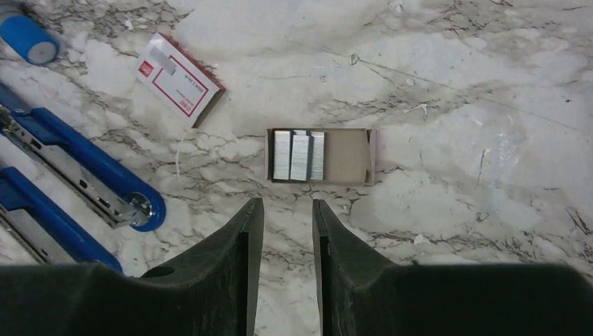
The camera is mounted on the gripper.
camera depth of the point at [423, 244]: 9.4 inches.
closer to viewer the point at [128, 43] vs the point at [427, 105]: The point at [427, 105].
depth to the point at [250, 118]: 10.2 inches.
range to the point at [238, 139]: 10.4 inches.
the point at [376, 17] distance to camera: 9.1 inches.
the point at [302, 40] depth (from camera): 9.6 inches.
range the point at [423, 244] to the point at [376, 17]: 6.3 inches.
